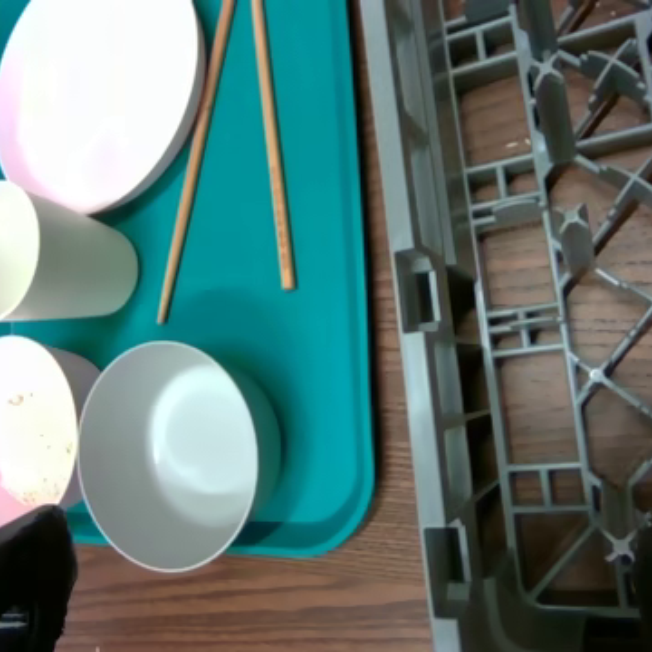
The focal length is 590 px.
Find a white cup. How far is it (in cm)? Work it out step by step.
Position in the image: (40, 263)
Opposite edges: (41, 198), (41, 317)
Size in pixels = 317 - 198 = 119 px
Actual size ≈ 6.5 cm
Distance from the camera = focal length · actual size / size in pixels = 590 · 6.5 / 119 = 32.2 cm
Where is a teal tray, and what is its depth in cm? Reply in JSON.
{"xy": [290, 335], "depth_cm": 33.4}
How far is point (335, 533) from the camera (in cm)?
29.8
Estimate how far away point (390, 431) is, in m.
0.309
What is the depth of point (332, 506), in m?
0.317
